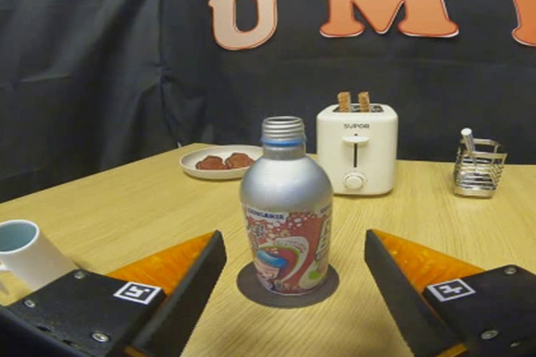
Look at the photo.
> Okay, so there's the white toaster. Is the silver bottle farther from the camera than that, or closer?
closer
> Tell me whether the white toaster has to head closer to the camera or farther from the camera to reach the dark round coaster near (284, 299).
closer
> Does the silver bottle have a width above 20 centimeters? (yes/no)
No.
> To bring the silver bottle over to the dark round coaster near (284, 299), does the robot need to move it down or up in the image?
down
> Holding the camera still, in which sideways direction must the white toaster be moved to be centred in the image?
left
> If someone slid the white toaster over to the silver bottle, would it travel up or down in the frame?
down
